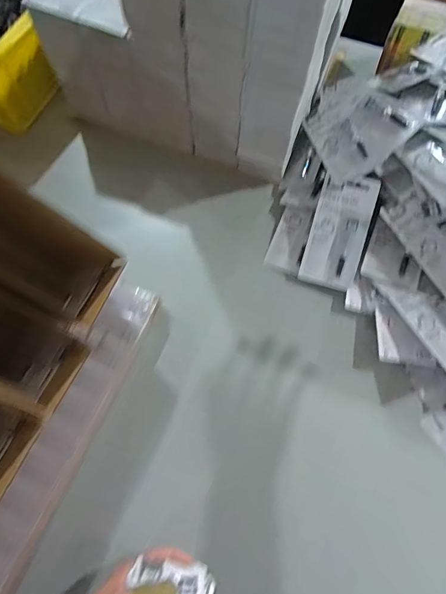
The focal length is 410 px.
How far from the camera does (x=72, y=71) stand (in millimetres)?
612

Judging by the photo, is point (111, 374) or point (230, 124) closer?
point (111, 374)

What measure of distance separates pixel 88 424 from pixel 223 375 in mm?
184

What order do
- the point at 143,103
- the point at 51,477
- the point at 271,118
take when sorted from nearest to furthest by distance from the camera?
the point at 51,477
the point at 271,118
the point at 143,103

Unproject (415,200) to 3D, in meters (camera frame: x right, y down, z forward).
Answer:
(0.261, -0.132, 0.552)

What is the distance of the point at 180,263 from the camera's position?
63.6 centimetres

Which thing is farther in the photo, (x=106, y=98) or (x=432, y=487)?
(x=106, y=98)

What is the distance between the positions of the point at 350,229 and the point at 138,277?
0.32 m

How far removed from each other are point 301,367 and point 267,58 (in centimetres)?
39.6

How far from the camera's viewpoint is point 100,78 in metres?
0.61

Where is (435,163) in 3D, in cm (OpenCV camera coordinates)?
(28.3, -17.8, 53.9)

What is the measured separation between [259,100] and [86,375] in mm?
426

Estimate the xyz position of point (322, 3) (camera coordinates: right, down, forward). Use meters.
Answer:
(0.096, -0.285, 0.387)

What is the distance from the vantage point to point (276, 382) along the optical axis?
1.883 ft

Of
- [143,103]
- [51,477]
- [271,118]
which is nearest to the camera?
[51,477]

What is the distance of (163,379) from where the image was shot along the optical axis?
0.58 meters

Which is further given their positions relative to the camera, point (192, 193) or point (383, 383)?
point (192, 193)

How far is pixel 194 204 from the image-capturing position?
0.68 m

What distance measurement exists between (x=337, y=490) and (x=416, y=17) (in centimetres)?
72.6

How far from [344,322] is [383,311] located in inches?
2.20

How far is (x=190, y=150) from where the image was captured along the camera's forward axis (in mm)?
678

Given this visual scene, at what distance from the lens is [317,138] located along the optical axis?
624 mm

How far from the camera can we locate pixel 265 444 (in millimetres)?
549
